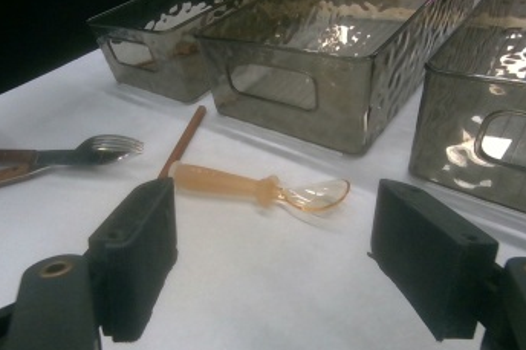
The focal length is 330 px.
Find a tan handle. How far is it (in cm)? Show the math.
Location: (198, 179)
Endpoints: (172, 177), (278, 192)
Size in the image = √((278 − 172)² + (192 − 177)²) = 107 px
Actual size ≈ 8.0 cm
Depth = focal length × actual size / size in the image = 330 × 8.0 / 107 = 24.7 cm
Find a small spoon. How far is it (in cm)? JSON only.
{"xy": [312, 197], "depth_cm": 22.4}
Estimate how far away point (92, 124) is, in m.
0.354
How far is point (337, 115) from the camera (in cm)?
22.8
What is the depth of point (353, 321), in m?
0.161
